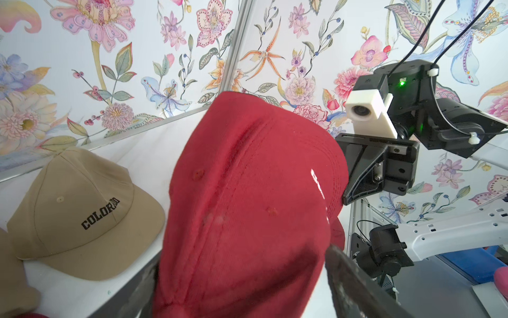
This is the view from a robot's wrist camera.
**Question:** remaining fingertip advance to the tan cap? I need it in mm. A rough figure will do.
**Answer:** Something like 162 mm.

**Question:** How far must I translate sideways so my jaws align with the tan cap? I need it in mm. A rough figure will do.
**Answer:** Around 279 mm left.

